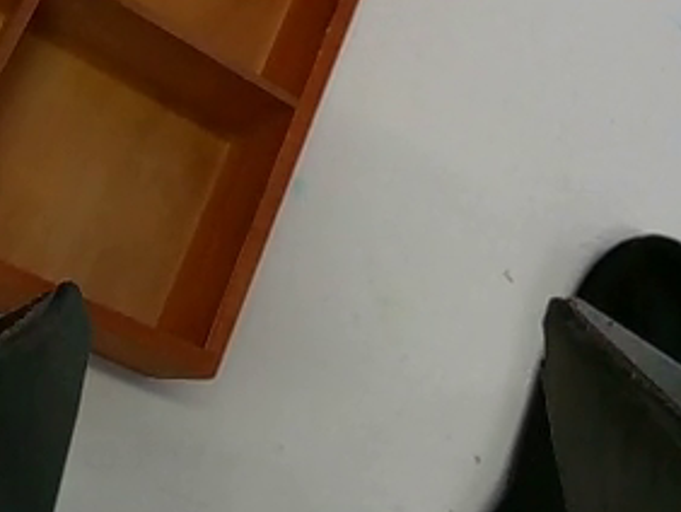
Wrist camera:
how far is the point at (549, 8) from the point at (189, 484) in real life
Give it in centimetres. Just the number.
26.3
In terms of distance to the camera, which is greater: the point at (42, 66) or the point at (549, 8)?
point at (549, 8)
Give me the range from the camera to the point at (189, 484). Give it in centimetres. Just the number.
31.4
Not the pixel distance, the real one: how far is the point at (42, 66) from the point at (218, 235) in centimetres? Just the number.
7.8
